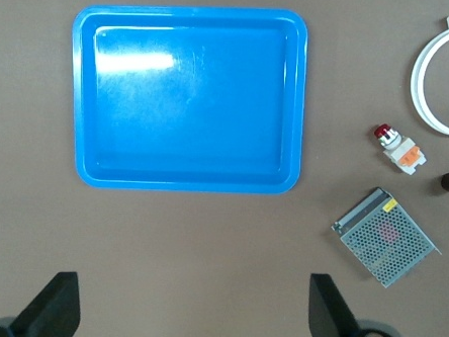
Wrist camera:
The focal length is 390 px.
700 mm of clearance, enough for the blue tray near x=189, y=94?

yes

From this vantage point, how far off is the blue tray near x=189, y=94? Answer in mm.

593 mm

